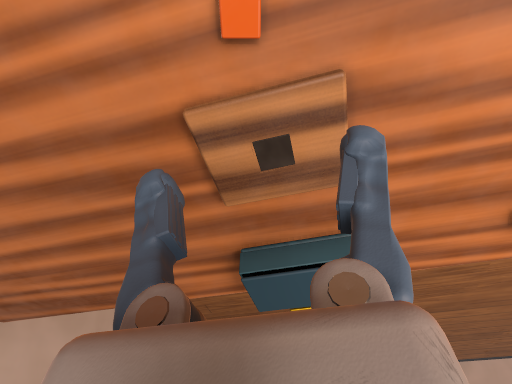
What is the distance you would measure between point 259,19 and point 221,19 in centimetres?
2.7

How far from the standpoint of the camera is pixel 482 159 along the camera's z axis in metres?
0.279

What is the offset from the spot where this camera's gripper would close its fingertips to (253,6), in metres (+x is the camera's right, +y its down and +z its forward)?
(-0.002, -0.116, 0.063)

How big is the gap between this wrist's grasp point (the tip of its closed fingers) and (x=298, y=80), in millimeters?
131

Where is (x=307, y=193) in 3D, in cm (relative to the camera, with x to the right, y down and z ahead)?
(5.9, 0.2, 31.1)

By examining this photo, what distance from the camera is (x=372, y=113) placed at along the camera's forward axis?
246 millimetres

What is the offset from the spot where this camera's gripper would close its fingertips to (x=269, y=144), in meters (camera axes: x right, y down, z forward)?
(0.013, -0.033, 0.130)

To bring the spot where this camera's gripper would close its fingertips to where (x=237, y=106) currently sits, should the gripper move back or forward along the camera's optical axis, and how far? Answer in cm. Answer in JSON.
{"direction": "forward", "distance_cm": 10.7}

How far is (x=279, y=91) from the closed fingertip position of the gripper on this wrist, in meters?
0.123

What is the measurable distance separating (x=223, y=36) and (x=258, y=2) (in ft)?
0.107

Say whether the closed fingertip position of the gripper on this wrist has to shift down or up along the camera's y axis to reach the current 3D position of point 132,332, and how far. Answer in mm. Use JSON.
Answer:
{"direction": "down", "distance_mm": 39}

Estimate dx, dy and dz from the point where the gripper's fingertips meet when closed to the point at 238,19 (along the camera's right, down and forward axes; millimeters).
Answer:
(-12, -110, 68)

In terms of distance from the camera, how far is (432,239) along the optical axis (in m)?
0.366

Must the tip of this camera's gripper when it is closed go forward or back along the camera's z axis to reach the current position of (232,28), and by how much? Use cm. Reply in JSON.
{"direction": "forward", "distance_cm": 7.2}

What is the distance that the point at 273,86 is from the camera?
0.225 m

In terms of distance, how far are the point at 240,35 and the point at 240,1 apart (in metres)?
0.020

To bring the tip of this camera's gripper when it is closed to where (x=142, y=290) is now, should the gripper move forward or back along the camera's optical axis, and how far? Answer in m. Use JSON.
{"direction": "back", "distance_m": 0.043}

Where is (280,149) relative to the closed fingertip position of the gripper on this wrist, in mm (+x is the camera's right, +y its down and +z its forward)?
(23, -29, 134)

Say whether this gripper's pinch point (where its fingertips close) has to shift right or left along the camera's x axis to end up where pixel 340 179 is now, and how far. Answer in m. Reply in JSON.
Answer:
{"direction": "right", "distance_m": 0.029}

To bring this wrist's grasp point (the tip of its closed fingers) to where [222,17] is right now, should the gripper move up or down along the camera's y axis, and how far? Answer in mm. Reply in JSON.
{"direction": "up", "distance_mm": 111}
